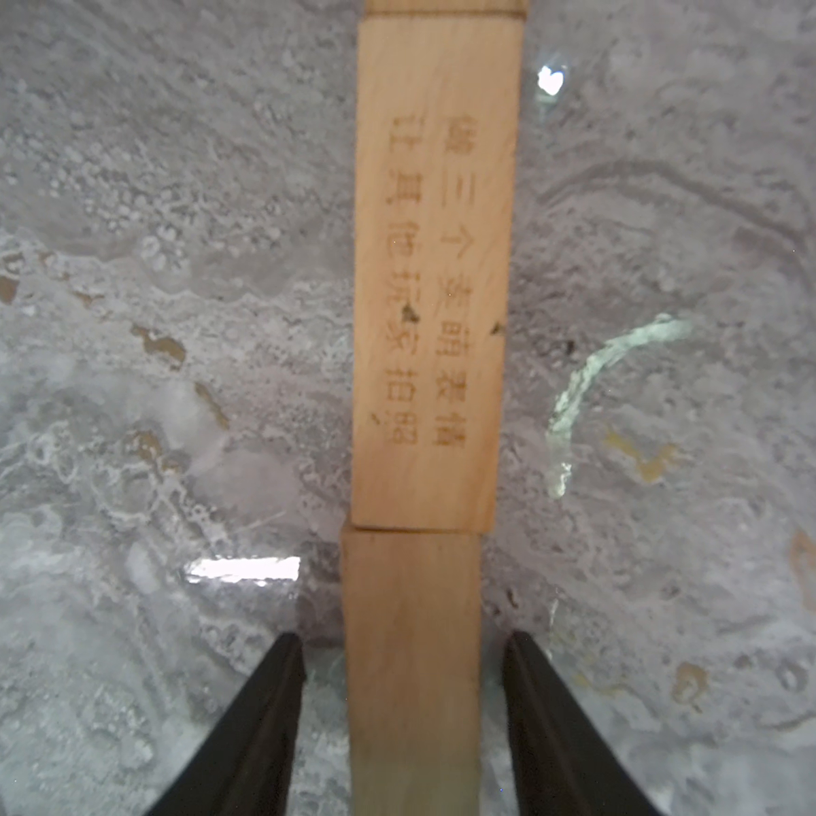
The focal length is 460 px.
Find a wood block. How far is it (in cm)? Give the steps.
Position in the image: (409, 573)
Edges: (347, 670), (479, 670)
Size in the image = 479 - 347 = 132 px
Real size: about 2.4 cm
Distance = focal length * real size / size in the image = 460 * 2.4 / 132 = 8.4 cm
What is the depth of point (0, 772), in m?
0.11
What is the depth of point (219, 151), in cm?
8.6
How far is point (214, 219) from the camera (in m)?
0.09
